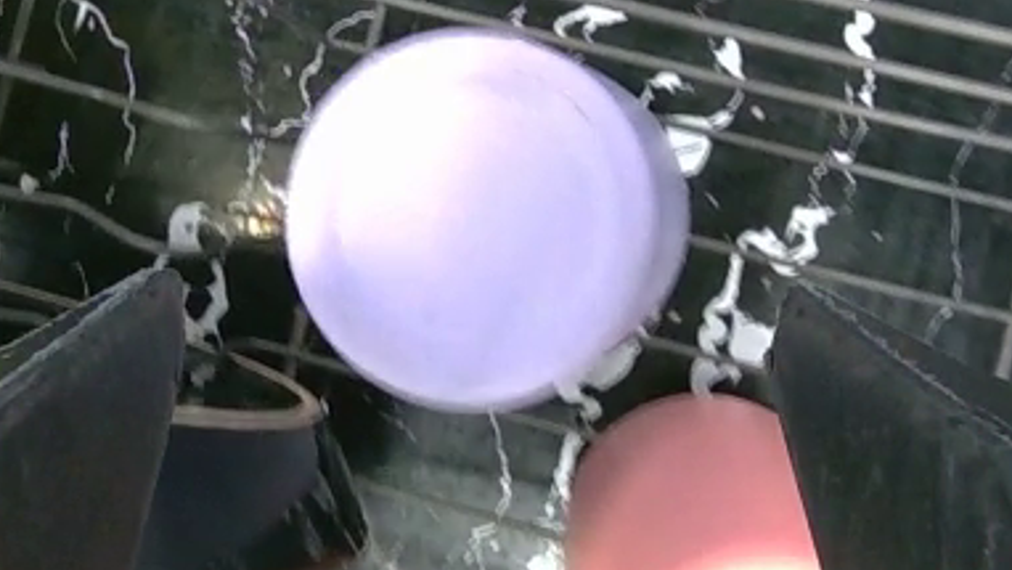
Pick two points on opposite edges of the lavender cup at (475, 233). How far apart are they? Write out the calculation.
Actual size ≈ 6.0 cm
Endpoints: (395, 394), (563, 58)
Size in pixels = √((563 − 395)² + (394 − 58)²) = 376 px
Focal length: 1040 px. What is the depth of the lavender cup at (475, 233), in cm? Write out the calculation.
Distance from the camera = focal length × actual size ÷ size in pixels = 1040 × 6.0 ÷ 376 = 16.6 cm
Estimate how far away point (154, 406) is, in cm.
13.9
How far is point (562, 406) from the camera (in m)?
0.312
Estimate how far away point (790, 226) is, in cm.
30.7
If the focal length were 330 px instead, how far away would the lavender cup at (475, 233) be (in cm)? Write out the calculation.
Distance from the camera = focal length × actual size ÷ size in pixels = 330 × 6.0 ÷ 376 = 5.3 cm
